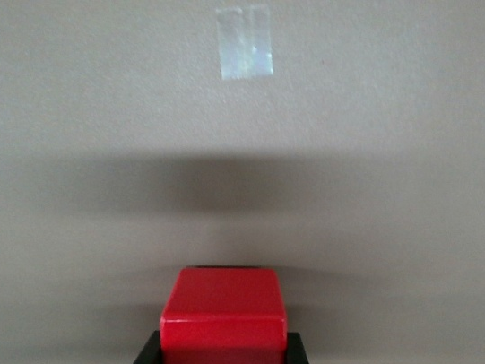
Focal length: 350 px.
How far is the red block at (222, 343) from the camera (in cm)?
13.8
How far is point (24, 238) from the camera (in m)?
0.175
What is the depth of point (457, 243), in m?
0.182
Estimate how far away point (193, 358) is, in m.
0.137
